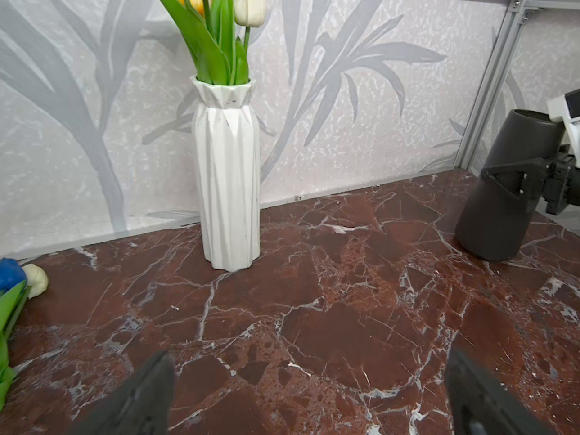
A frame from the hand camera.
What's the distance to the white vase from the camera position in cm? 33.4
Quick check: the white vase wider than 3.1cm? (yes/no) yes
